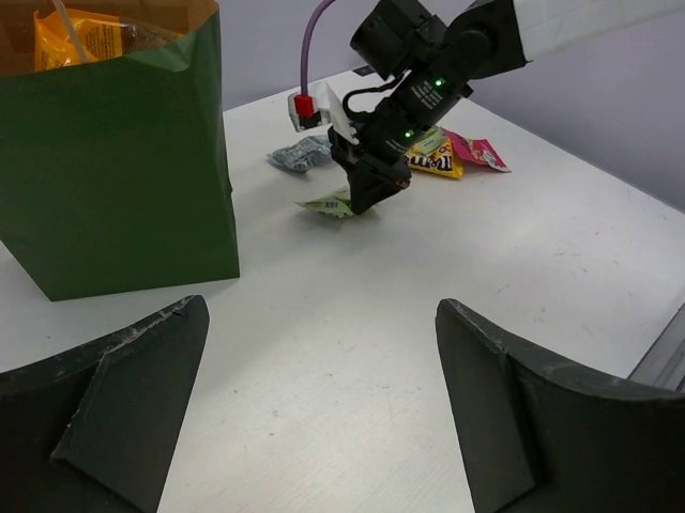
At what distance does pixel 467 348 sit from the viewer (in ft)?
0.374

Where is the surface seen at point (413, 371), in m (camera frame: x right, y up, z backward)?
(0.082, -0.115, -0.435)

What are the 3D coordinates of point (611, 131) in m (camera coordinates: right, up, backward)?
(0.464, 0.215, -0.695)

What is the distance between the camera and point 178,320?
0.125m

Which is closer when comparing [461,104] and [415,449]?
[415,449]

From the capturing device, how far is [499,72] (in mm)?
362

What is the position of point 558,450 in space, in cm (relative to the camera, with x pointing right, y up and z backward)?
(3.6, -3.1, -6.8)

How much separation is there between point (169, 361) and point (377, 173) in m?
0.383

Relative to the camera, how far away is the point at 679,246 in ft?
1.899

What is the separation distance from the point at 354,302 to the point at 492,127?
0.471 m

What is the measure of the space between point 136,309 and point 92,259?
0.244ft

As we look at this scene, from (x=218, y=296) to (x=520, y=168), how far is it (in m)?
0.513

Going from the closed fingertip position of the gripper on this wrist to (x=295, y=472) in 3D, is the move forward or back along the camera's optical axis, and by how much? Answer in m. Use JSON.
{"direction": "forward", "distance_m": 0.216}

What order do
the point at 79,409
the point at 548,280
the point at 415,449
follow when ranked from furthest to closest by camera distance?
the point at 548,280 → the point at 415,449 → the point at 79,409

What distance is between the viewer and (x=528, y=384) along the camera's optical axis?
78mm

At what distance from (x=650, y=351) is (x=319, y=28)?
71.8 centimetres

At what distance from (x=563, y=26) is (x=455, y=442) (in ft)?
1.193

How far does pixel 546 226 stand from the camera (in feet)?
1.936

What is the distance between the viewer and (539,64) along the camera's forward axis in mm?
733

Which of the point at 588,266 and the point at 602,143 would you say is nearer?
the point at 588,266

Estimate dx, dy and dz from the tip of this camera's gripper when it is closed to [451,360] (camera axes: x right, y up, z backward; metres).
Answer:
(0.042, -0.014, 0.019)

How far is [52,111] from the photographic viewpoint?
288 millimetres

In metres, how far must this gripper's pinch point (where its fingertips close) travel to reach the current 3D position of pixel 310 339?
0.311

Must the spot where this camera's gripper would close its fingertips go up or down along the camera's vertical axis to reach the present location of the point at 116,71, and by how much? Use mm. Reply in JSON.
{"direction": "up", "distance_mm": 146}

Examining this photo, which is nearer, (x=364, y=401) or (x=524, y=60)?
(x=524, y=60)

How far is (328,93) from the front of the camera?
1.395 feet

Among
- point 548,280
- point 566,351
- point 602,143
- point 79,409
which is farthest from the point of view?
point 602,143
